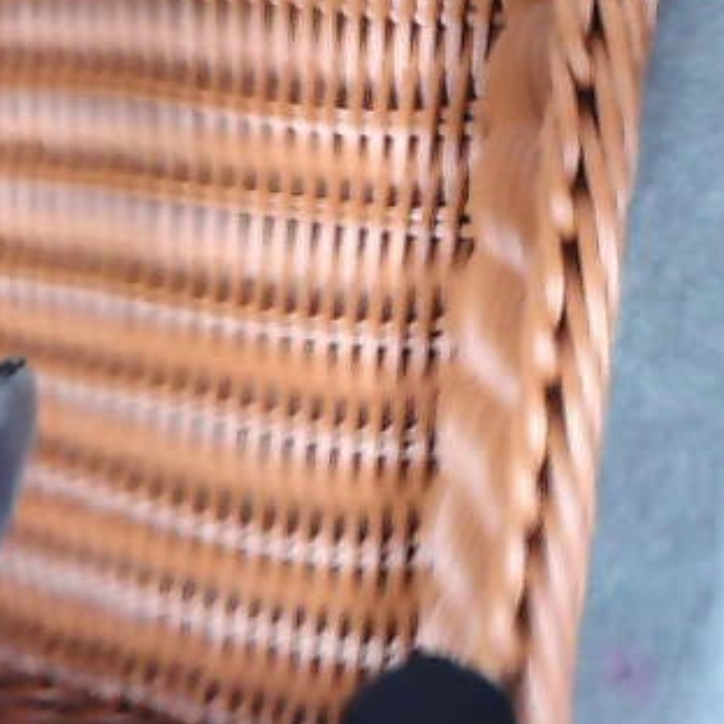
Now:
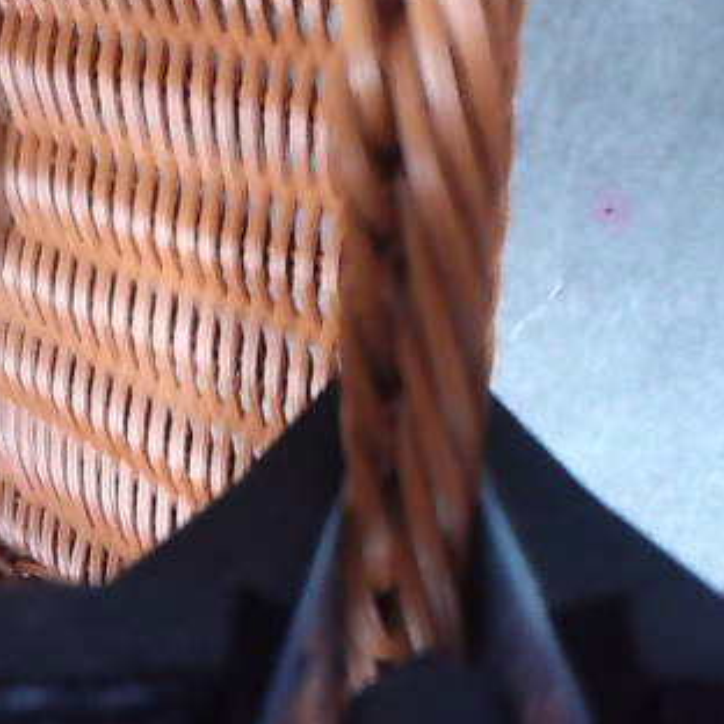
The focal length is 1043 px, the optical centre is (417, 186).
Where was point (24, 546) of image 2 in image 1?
out of view
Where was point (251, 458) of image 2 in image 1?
out of view
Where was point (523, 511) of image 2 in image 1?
on the gripper
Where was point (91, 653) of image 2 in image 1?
on the gripper
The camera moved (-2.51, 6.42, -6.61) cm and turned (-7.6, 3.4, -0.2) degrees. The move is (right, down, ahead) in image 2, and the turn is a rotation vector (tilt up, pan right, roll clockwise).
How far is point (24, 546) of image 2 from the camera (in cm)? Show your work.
Same point in image 1: out of view, so can't triangulate
Depth ≈ 22.0 cm
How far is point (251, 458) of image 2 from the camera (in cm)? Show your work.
Same point in image 1: out of view, so can't triangulate
Depth ≈ 18.1 cm
